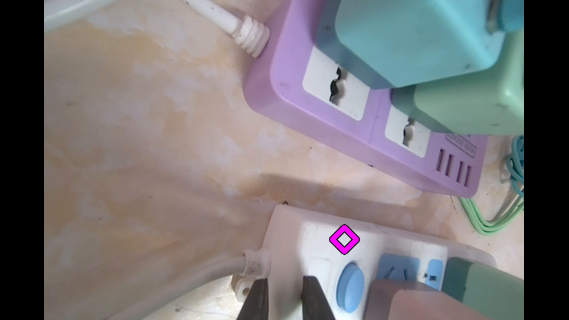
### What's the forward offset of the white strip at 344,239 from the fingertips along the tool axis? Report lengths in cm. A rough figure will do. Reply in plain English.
It's 2 cm.

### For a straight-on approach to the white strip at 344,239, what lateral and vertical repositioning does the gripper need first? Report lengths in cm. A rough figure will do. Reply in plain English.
About 3 cm to the right and 1 cm up.

